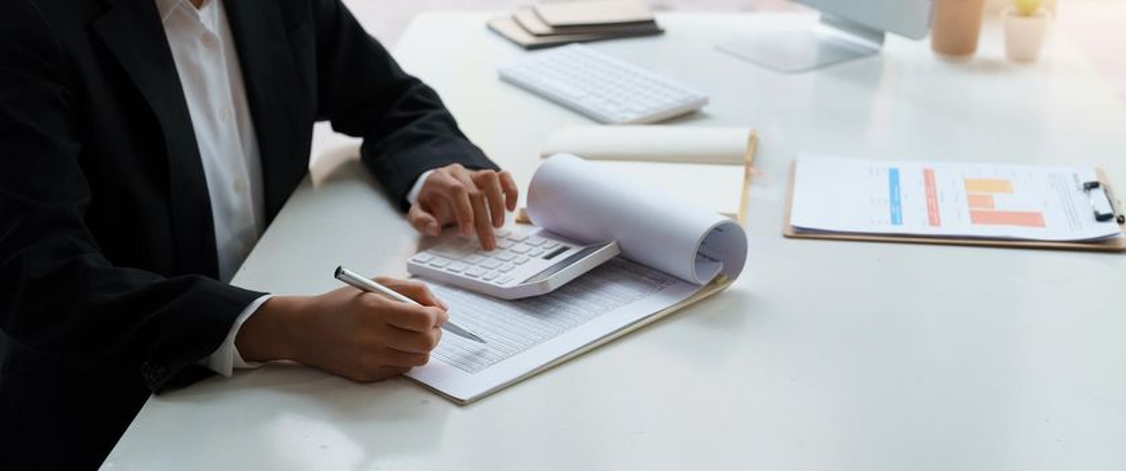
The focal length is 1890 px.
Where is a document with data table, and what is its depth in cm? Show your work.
Position in the image: (593, 298)
Endpoints: (413, 378), (706, 209)
Size in the image = sqrt((706 - 413)^2 + (378 - 209)^2) = 338 px
Real size: about 25.0 cm
Depth = focal length * real size / size in the image = 1890 * 25.0 / 338 = 139.8 cm
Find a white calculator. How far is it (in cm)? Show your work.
Position in the image: (511, 263)
Endpoints: (406, 268), (619, 252)
Size in the image = sqrt((619 - 406)^2 + (268 - 252)^2) = 214 px
Real size: about 16.2 cm
Depth = focal length * real size / size in the image = 1890 * 16.2 / 214 = 143.1 cm
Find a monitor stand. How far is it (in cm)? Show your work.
Position in the image: (807, 45)
Endpoints: (719, 49), (883, 39)
Size in the image = sqrt((883 - 719)^2 + (49 - 39)^2) = 164 px
Real size: about 17.4 cm
Depth = focal length * real size / size in the image = 1890 * 17.4 / 164 = 200.5 cm
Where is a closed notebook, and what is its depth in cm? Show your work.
Position in the image: (550, 41)
Endpoints: (489, 27), (658, 32)
Size in the image = sqrt((658 - 489)^2 + (32 - 27)^2) = 169 px
Real size: about 18.6 cm
Depth = focal length * real size / size in the image = 1890 * 18.6 / 169 = 208.0 cm
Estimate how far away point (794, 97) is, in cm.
184.0
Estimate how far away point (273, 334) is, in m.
1.310
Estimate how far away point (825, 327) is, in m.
1.354
